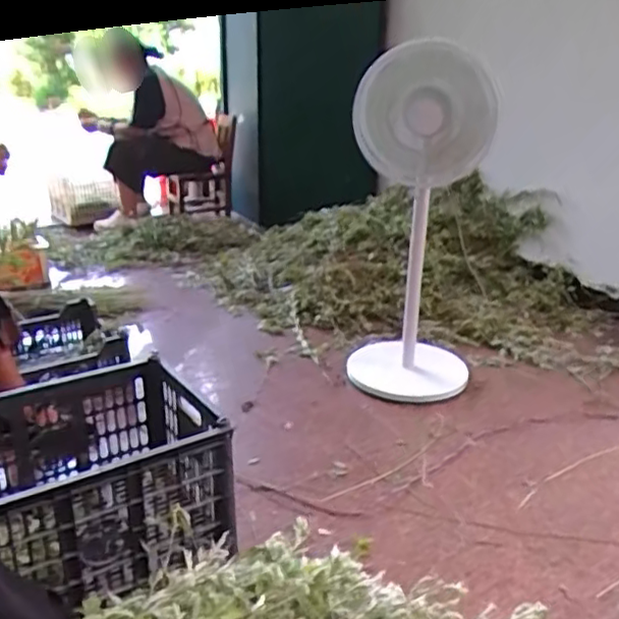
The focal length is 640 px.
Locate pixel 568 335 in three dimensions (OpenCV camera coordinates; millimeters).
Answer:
(897, 90, 2207)

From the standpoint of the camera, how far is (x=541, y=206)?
2460mm

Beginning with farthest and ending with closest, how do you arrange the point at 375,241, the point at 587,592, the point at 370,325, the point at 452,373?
1. the point at 375,241
2. the point at 370,325
3. the point at 452,373
4. the point at 587,592

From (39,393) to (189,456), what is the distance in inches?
15.10

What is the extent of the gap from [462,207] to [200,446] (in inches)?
74.01

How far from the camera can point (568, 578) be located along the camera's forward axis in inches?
45.94

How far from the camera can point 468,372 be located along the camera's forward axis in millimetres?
1879

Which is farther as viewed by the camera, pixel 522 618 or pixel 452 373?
pixel 452 373

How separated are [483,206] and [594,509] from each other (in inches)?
60.87

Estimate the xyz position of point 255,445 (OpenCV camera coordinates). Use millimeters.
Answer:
(-130, 326, 1527)

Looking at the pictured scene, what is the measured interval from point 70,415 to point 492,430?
3.248 ft

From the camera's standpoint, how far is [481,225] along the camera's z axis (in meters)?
2.62

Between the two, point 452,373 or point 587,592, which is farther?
point 452,373

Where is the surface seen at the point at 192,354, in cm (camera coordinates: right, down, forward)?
(-41.1, 16.0, 225.0)

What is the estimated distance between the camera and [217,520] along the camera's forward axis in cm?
115.0

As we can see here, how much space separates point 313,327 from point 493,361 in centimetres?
59.6

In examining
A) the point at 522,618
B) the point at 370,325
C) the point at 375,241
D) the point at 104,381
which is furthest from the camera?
the point at 375,241

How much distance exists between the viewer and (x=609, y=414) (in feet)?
5.64

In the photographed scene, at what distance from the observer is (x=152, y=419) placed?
1.37m

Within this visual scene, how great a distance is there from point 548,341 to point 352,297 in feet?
2.15

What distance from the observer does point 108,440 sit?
4.473 ft

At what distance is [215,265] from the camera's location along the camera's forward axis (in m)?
2.68
